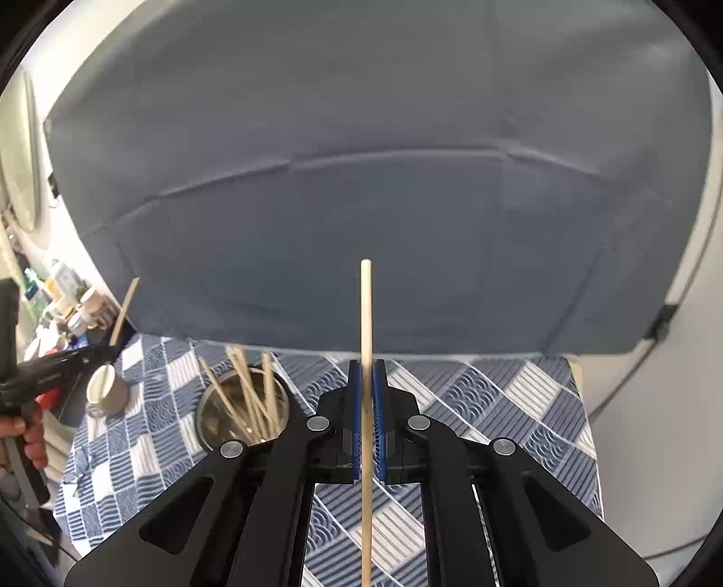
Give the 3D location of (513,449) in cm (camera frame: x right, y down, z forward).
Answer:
(4.1, 4.0, 5.8)

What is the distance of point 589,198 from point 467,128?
163 millimetres

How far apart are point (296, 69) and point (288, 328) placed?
366mm

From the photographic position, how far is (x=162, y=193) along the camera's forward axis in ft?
0.94

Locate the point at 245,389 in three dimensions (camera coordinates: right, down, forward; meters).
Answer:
(-0.119, 0.091, 0.259)

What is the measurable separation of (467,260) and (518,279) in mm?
77

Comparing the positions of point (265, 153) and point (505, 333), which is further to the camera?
point (505, 333)

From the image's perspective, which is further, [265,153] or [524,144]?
[265,153]

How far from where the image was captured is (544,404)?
13.28 inches

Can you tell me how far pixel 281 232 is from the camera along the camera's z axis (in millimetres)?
312

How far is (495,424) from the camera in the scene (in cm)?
33.5

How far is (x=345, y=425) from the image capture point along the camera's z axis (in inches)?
2.99

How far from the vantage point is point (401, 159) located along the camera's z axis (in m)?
0.24

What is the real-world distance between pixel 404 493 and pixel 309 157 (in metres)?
0.40

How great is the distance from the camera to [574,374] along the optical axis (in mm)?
355

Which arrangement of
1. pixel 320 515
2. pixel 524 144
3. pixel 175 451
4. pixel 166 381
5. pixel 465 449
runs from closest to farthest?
pixel 465 449
pixel 524 144
pixel 320 515
pixel 175 451
pixel 166 381

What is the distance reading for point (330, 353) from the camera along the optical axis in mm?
464
